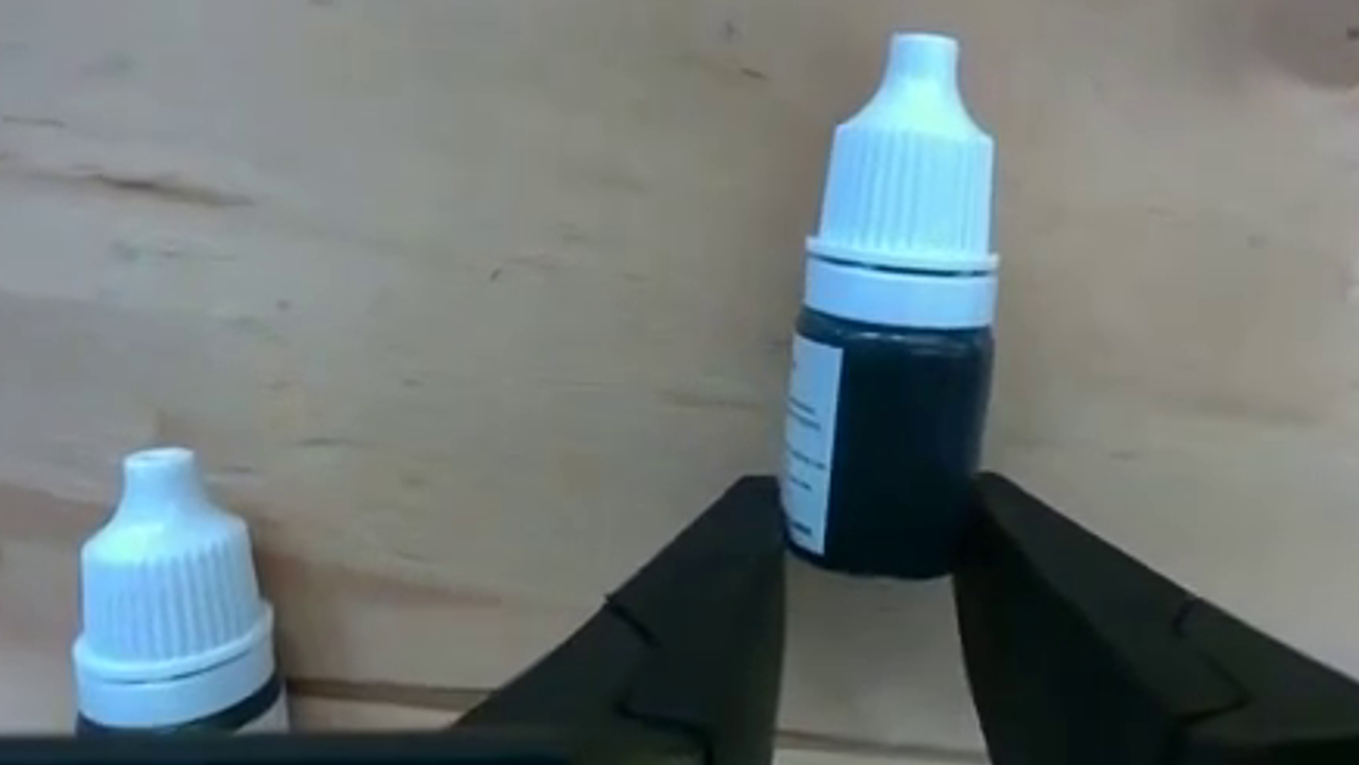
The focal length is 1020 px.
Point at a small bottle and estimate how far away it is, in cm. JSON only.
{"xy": [894, 343], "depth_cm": 8.5}
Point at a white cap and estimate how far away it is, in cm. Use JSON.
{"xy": [900, 250], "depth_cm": 8.5}
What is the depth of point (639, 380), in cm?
10.2
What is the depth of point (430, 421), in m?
0.104
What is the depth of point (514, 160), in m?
0.098
